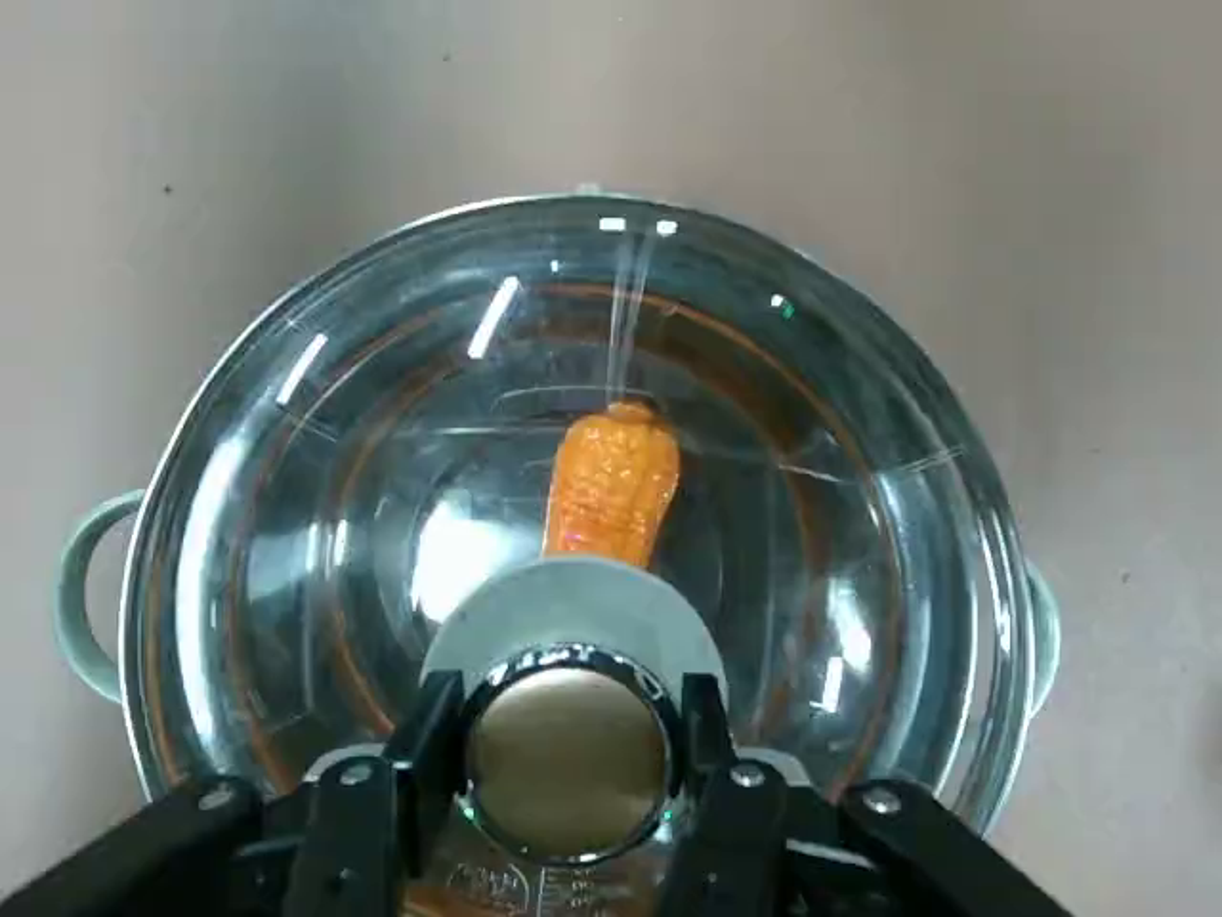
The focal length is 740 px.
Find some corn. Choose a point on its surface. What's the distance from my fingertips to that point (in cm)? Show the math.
Where the fingertips would meet: pixel (575, 709), depth ≈ 15.6 cm
Corn: pixel (617, 457), depth ≈ 26.1 cm
Forward = object depth − fingertip depth = 26.1 − 15.6 = 10.5 cm
Right of the fingertips ≈ 0.9 cm
Down from the fingertips ≈ -5.5 cm
Straight-line distance = √(forward² + right² + down²) = √(10.5² + 0.9² + (-5.5)²) = 11.9 cm
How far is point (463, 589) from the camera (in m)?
0.29
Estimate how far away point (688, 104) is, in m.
0.34
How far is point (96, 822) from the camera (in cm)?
34.5
